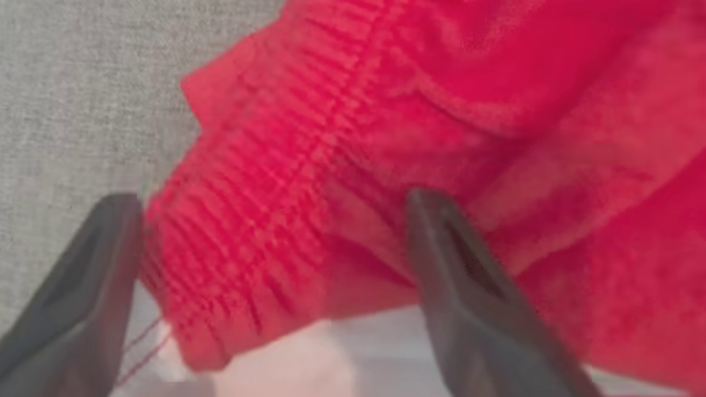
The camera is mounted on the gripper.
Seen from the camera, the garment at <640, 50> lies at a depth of 10.8 centimeters.
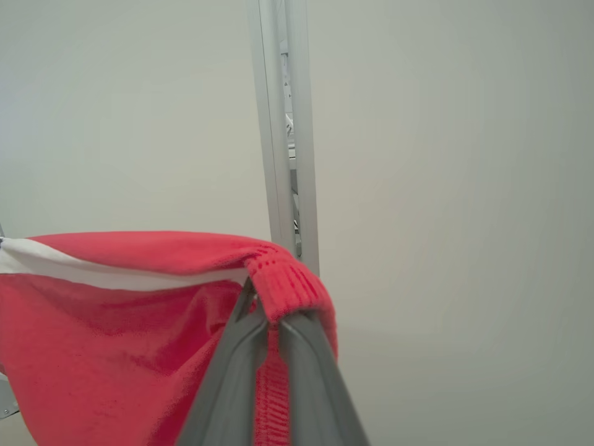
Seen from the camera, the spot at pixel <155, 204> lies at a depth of 57.3 centimeters.
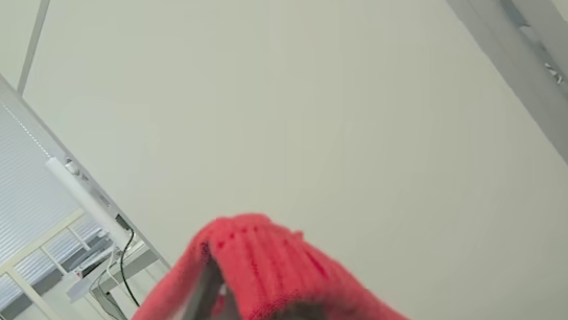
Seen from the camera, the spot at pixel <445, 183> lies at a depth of 70.8 centimeters.
